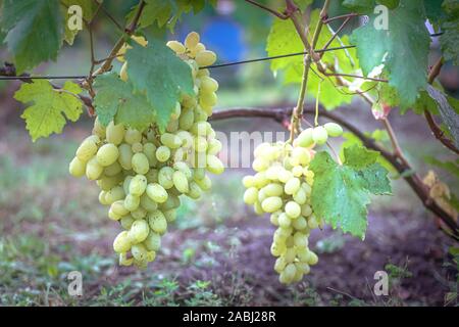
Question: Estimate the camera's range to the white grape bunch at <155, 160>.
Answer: Depth: 895 mm.

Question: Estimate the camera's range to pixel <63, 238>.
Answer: Depth: 1395 mm.

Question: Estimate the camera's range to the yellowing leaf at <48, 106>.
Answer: Depth: 966 mm.

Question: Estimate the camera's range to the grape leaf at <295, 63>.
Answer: Depth: 1088 mm.

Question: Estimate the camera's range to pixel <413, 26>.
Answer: Depth: 846 mm.

